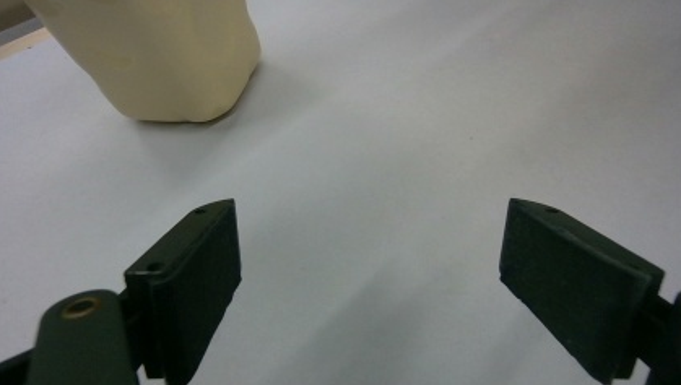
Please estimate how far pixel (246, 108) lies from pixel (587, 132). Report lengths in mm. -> 199
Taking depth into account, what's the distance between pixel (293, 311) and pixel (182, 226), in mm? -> 80
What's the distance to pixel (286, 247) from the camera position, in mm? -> 166
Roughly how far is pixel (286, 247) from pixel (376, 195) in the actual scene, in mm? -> 51
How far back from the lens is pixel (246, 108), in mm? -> 233
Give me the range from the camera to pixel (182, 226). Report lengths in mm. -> 82
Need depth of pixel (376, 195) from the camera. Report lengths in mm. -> 177
